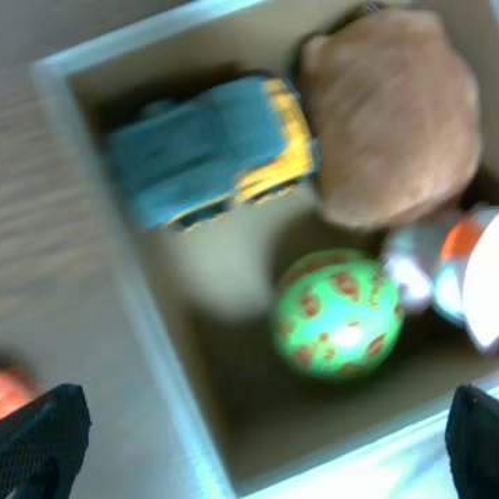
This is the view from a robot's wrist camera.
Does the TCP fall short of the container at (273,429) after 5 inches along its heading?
nope

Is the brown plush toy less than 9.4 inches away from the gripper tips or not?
yep

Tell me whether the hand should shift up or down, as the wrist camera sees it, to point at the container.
down

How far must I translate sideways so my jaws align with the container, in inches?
right by 0.3 inches

